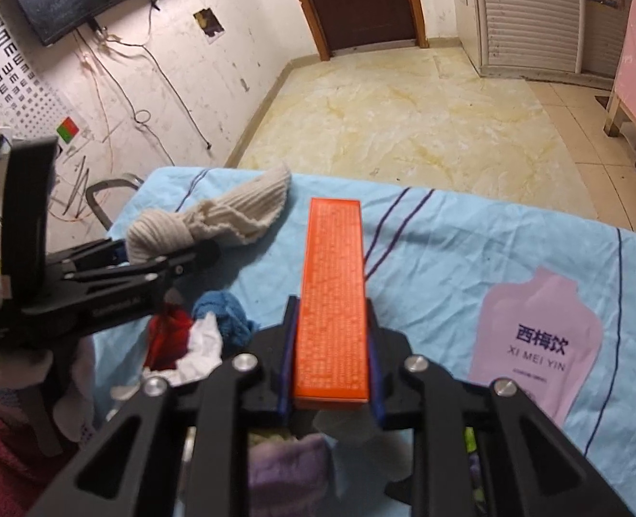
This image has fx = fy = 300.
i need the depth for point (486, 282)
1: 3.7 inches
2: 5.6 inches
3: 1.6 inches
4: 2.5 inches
2: 5.6 inches
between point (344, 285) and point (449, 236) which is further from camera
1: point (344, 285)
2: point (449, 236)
2: point (449, 236)
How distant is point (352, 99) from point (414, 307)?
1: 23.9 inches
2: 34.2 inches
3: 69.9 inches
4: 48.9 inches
3: 69.9 inches
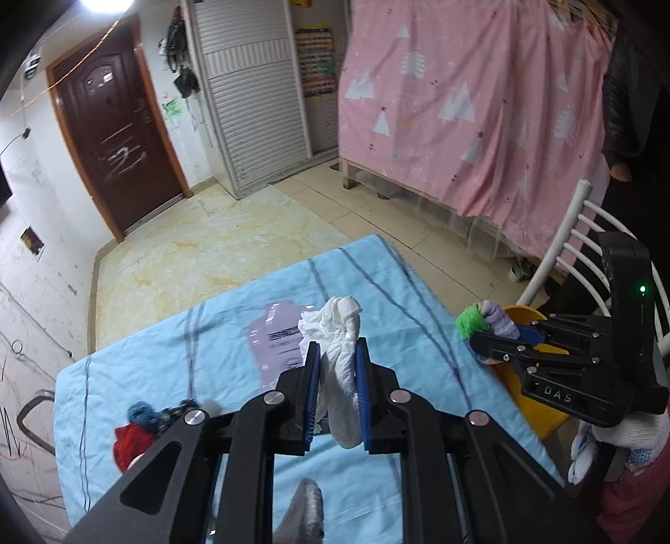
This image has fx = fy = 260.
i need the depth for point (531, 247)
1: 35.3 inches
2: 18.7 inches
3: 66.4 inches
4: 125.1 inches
1: 35.3 inches
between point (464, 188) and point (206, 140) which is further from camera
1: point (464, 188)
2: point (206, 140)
2: point (206, 140)
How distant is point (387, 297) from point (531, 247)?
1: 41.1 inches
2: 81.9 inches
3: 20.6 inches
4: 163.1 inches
1: 41.1 inches
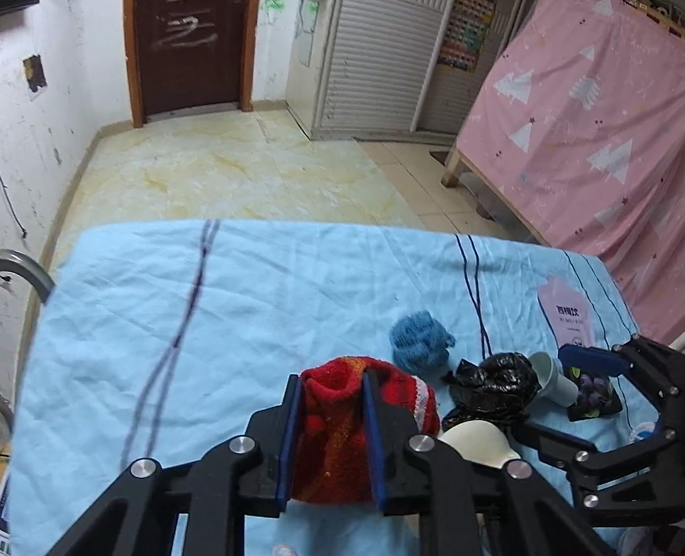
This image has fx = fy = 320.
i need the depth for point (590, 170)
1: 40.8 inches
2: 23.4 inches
1: 40.8 inches
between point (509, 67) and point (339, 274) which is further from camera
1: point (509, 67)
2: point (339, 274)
1: point (509, 67)
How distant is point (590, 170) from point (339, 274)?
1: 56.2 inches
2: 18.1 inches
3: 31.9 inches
1: 56.2 inches
